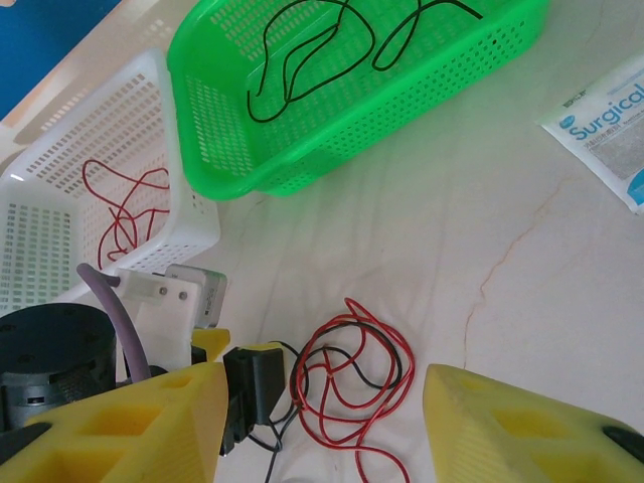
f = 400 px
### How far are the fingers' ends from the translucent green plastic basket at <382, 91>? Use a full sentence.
Measured at the fingertips, my distance to the translucent green plastic basket at <382, 91> is 24.9 cm.

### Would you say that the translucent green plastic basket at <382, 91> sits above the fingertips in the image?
Yes.

